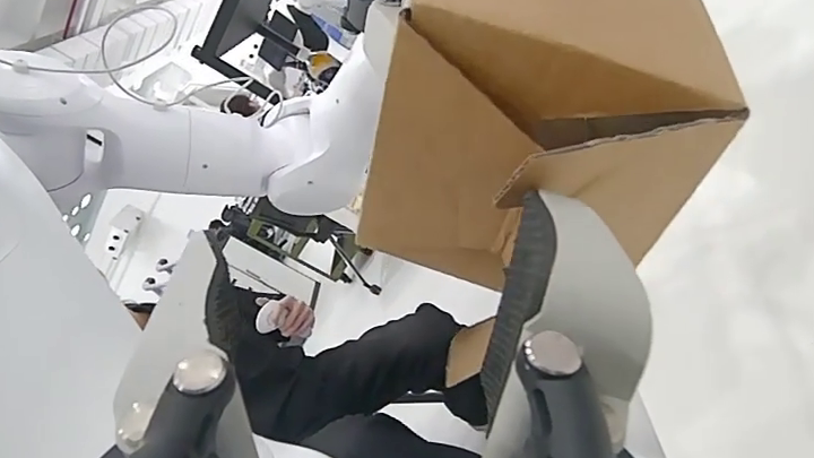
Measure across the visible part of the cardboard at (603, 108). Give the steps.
Actual span ≈ 7.4 cm
Endpoints: (390, 66), (735, 134)
Span in the image = √((735 − 390)² + (134 − 66)²) = 352 px
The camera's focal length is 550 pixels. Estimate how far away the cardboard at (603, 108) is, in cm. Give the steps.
Distance from the camera = focal length × actual span ÷ span in the image = 550 × 7.4 ÷ 352 = 11.6 cm
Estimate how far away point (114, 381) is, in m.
0.360
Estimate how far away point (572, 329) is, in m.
0.085
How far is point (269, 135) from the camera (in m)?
0.537
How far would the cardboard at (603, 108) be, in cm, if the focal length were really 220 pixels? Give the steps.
Distance from the camera = focal length × actual span ÷ span in the image = 220 × 7.4 ÷ 352 = 4.6 cm
